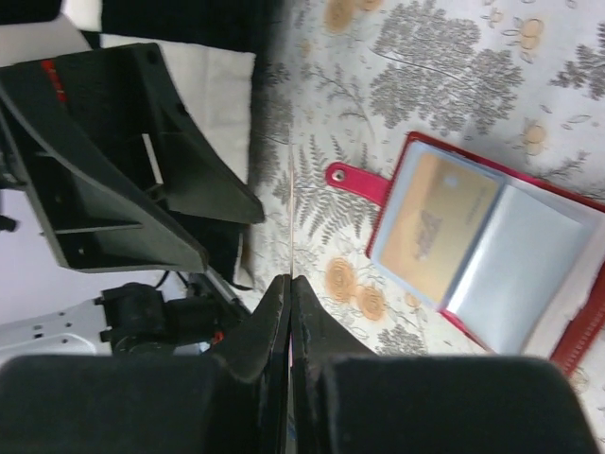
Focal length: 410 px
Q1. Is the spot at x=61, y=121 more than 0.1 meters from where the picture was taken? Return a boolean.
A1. true

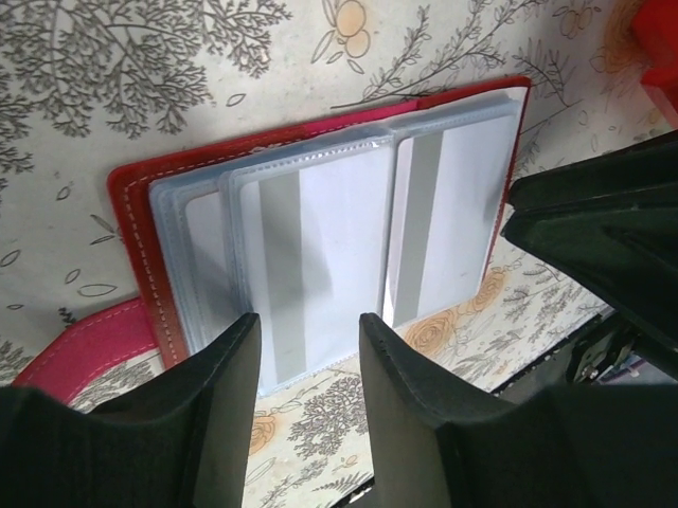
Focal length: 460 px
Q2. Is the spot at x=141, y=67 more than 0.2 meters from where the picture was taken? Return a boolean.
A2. false

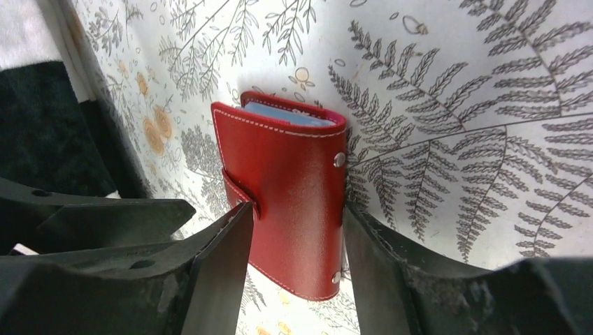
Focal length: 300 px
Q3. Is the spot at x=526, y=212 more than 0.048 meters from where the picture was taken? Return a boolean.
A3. true

